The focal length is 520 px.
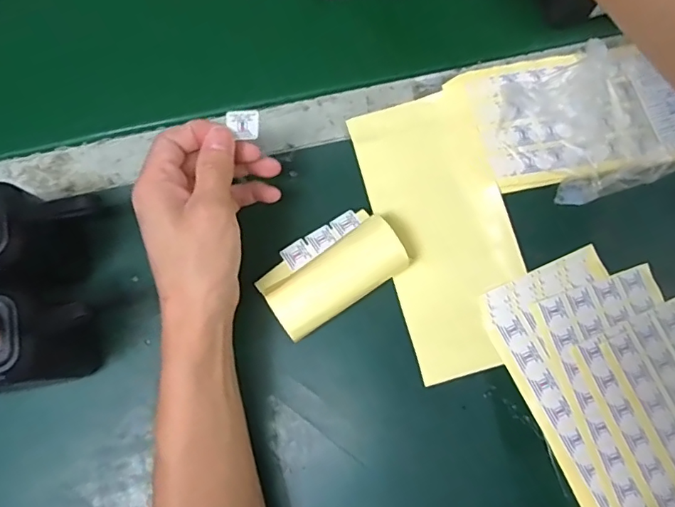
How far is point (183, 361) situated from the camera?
292 mm

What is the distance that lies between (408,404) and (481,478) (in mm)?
69

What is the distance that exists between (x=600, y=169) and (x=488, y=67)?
11.6 centimetres

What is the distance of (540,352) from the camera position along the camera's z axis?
0.366m

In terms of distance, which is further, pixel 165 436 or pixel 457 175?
pixel 457 175

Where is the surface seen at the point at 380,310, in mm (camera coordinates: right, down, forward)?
(31, 41, 377)

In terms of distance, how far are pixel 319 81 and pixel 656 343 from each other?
1.375 feet

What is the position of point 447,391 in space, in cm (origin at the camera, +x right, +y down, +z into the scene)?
(7.8, 9.8, 36.7)

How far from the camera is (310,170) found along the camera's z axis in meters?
0.398

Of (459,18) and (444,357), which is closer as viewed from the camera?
(444,357)

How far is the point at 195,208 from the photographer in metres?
0.298

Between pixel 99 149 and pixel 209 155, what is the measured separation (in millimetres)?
146

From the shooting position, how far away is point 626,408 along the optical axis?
355 millimetres

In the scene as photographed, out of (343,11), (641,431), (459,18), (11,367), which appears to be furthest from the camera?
(343,11)

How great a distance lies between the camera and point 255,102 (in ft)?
1.944

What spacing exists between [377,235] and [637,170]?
19.9 centimetres

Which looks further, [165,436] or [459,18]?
[459,18]

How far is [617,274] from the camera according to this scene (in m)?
0.376

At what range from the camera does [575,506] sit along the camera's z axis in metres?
0.349

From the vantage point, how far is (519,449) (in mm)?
359

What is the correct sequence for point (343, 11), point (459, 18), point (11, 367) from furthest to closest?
point (343, 11)
point (459, 18)
point (11, 367)

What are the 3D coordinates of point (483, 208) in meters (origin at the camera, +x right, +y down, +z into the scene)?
(0.108, -0.034, 0.385)

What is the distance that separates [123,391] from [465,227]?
274mm
